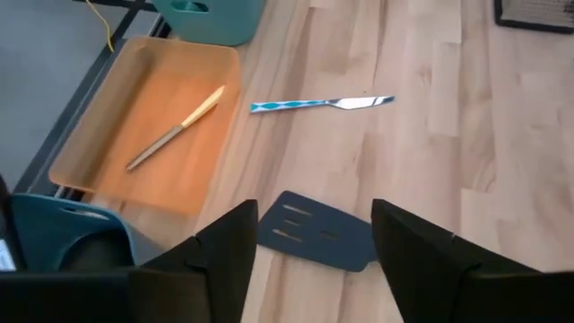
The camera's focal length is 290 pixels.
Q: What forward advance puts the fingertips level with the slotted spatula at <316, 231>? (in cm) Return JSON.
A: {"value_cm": 22.2}
